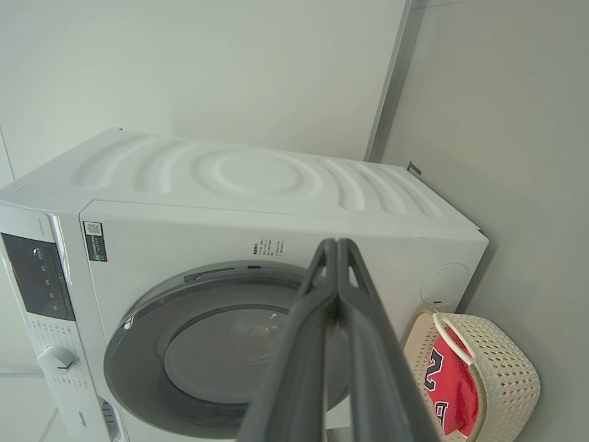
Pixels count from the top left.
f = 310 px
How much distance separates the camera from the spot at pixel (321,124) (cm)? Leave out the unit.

85.5

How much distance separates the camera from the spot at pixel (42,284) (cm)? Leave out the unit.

39.9

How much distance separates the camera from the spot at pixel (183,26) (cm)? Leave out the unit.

73.6

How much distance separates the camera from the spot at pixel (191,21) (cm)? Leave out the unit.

73.1

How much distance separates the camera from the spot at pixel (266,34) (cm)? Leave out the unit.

74.6

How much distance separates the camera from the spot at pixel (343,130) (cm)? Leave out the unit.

86.8

